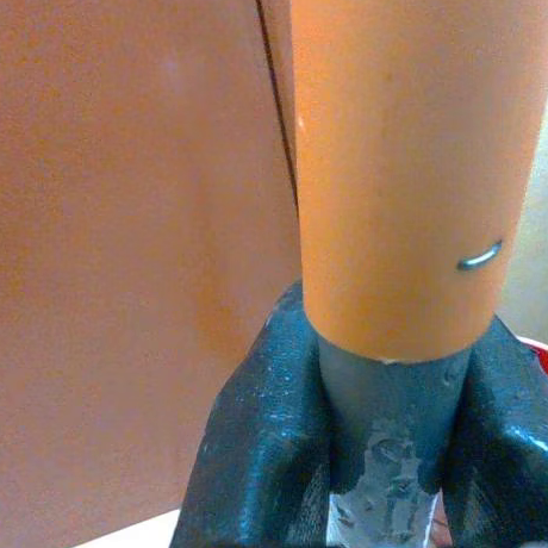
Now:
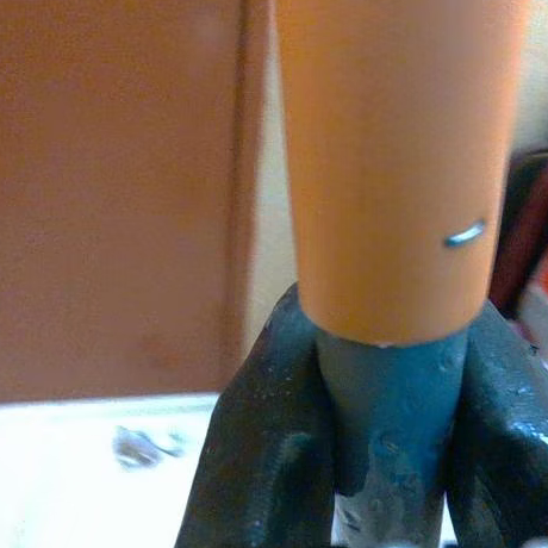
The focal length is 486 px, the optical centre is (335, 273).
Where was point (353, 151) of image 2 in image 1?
moved
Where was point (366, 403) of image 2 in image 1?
on the gripper
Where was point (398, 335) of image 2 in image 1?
moved
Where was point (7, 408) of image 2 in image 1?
[129, 533]
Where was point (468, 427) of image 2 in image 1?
on the gripper
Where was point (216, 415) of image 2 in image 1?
on the gripper
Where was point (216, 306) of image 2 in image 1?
hidden
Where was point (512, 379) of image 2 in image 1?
on the gripper
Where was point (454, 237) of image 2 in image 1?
moved
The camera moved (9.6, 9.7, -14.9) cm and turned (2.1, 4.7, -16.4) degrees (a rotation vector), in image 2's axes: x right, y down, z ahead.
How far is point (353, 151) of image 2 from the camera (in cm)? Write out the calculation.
Match in image 1: it moved, so can't triangulate
Depth ≈ 5.6 cm
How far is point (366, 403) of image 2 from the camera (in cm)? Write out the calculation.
Match in image 1: it moves with the camera, so can't triangulate
Depth ≈ 6.1 cm
